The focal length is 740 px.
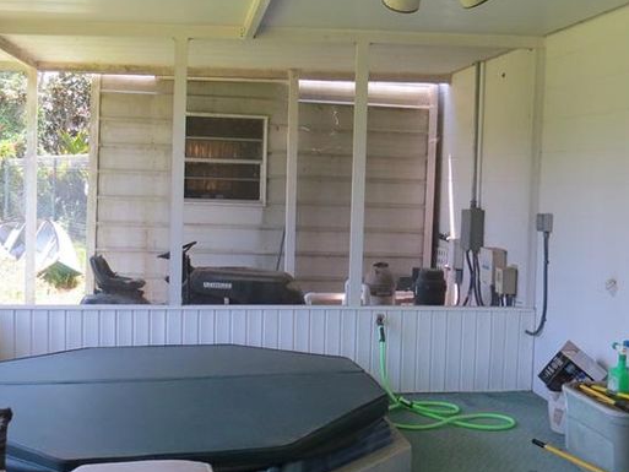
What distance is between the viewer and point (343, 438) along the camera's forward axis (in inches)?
142

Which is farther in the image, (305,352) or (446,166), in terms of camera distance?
(446,166)

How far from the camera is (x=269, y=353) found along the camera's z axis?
486 cm

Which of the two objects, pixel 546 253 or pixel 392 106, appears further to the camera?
pixel 392 106

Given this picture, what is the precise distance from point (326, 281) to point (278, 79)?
218 centimetres

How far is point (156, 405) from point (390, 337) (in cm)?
223

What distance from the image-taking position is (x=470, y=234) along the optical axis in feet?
21.3

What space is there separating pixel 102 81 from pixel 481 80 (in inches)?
154

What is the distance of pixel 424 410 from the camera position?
5.13m

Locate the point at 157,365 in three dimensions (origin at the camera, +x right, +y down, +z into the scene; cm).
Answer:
(-93, 77, 448)

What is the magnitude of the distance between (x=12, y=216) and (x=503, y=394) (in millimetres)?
4768

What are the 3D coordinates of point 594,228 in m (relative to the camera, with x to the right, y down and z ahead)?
(1.86, -0.05, 4.90)

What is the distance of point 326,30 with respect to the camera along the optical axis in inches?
221

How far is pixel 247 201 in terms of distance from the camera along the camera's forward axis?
25.8 feet

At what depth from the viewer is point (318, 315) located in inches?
217

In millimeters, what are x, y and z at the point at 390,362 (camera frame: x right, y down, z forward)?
(567, 936, 5531)

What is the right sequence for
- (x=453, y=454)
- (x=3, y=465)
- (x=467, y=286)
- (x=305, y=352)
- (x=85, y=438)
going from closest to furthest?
(x=3, y=465), (x=85, y=438), (x=453, y=454), (x=305, y=352), (x=467, y=286)

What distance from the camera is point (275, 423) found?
352 centimetres

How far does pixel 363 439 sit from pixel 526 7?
114 inches

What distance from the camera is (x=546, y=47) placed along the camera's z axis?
5.60 meters

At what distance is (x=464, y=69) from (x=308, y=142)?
5.70 feet

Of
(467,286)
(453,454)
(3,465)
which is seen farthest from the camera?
(467,286)

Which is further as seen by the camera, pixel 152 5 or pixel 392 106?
pixel 392 106
